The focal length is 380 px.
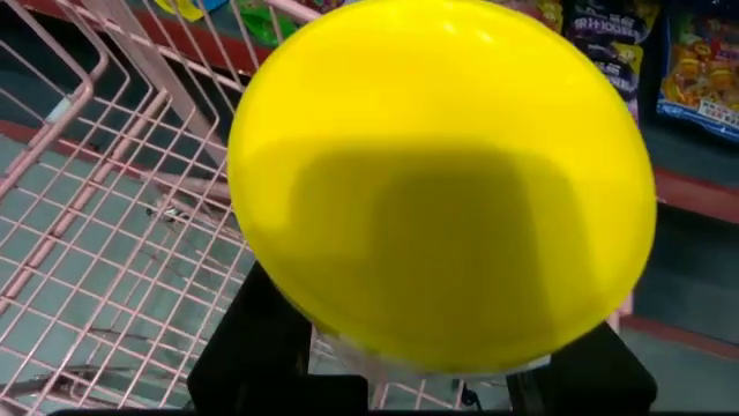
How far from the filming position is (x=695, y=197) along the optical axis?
44.3 cm

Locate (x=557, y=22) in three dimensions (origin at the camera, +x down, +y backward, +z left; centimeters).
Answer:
(-23.7, -46.4, -22.8)

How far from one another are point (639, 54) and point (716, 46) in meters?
0.093

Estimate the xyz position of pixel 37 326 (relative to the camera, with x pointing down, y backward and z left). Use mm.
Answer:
(234, -774, 700)

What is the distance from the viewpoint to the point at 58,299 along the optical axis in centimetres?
79.7

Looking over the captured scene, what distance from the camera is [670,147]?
437 millimetres

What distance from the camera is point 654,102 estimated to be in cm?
45.7

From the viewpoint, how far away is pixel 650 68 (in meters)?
0.475

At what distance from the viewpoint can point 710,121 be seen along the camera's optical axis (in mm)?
425

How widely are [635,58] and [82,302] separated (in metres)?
1.046

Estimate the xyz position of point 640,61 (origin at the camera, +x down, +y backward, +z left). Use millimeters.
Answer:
(-190, -468, -334)

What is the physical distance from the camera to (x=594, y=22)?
0.492 m

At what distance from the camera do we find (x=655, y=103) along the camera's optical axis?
456 mm

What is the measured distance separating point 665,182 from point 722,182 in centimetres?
6.0

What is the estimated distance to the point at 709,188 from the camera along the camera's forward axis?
431mm
